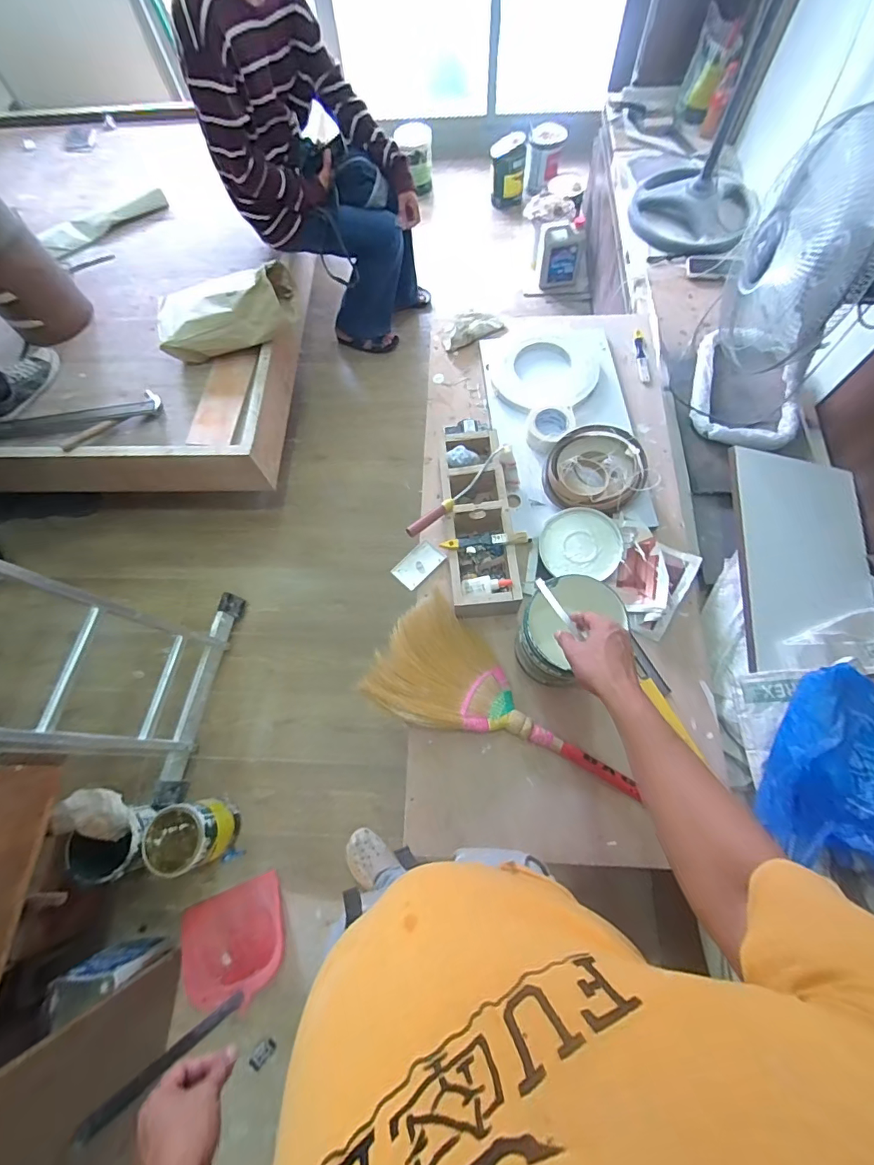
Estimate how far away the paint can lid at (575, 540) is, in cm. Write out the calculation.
Opposite edges: (537, 544), (623, 544)
Actual size ≈ 18.9 cm
Size in pixels = 623 − 537 = 86 px
Focal length ≈ 450 px
Distance = focal length × actual size / size in pixels = 450 × 18.9 / 86 = 98.9 cm
